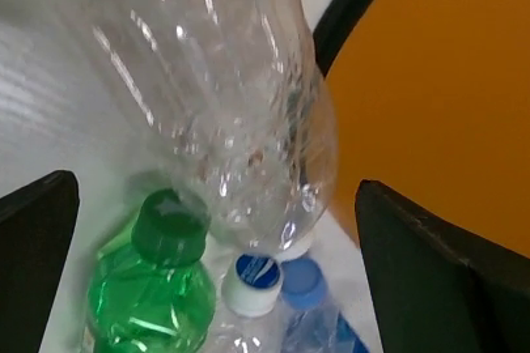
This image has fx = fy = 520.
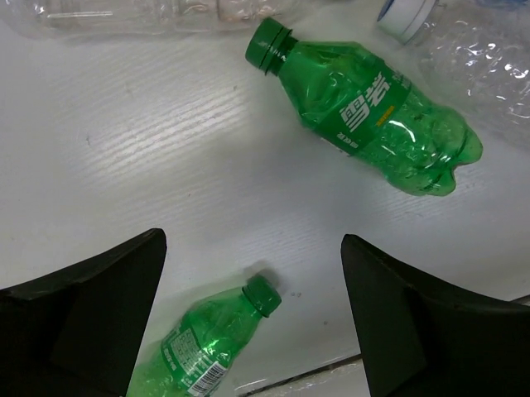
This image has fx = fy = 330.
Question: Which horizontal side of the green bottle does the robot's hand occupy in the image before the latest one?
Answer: Right

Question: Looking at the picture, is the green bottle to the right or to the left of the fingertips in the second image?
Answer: Right

